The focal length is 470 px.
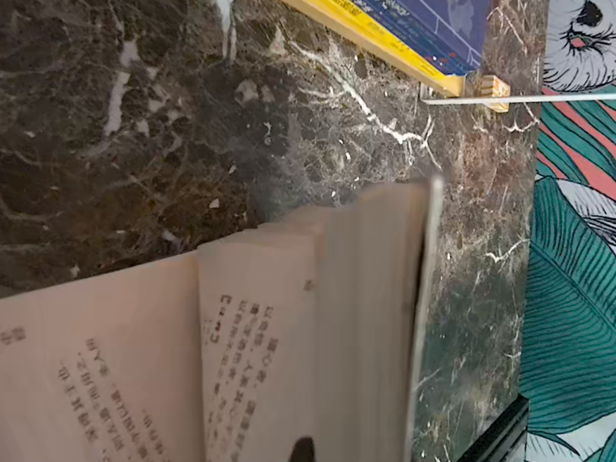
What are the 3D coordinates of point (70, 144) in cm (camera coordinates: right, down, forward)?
(-9.2, -3.3, 19.2)

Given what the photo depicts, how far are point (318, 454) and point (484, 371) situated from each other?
1.944 ft

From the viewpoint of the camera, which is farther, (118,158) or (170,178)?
(170,178)

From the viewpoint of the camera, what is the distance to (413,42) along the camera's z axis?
0.275 m

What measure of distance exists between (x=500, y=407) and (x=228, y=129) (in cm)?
60.5

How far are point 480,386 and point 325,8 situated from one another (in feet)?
1.673

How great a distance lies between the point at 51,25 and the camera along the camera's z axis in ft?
0.594

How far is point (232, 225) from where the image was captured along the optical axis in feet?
0.850

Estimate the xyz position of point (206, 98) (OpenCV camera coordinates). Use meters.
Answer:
(-0.049, -0.062, 0.237)

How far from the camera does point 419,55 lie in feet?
0.970

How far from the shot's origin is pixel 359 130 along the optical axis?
340 millimetres

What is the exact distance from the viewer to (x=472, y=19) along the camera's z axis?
287 mm

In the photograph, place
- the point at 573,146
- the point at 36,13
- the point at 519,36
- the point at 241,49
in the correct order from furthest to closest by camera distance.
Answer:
the point at 573,146 → the point at 519,36 → the point at 241,49 → the point at 36,13

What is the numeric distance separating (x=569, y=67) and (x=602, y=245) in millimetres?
282

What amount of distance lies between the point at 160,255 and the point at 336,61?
16.7cm

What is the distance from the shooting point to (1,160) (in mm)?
176

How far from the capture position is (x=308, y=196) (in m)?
0.305

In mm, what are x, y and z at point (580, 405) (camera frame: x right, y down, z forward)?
(445, 263, 757)

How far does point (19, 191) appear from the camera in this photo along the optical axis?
18.2 centimetres

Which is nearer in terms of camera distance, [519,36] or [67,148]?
[67,148]

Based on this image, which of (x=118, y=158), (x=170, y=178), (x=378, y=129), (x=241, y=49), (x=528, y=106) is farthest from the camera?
(x=528, y=106)

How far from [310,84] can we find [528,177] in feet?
1.714

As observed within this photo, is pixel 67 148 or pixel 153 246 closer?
pixel 67 148
